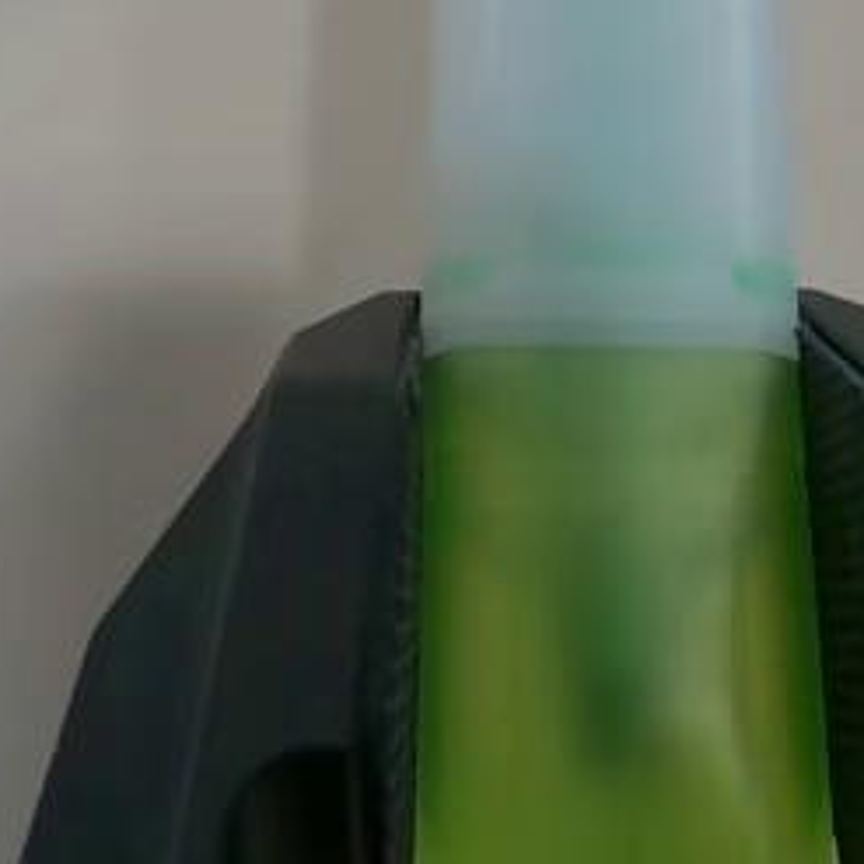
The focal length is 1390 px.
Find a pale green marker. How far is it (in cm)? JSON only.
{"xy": [620, 634], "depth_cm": 8.3}
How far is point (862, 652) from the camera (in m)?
0.076
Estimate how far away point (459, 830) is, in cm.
8.1
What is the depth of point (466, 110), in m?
0.100
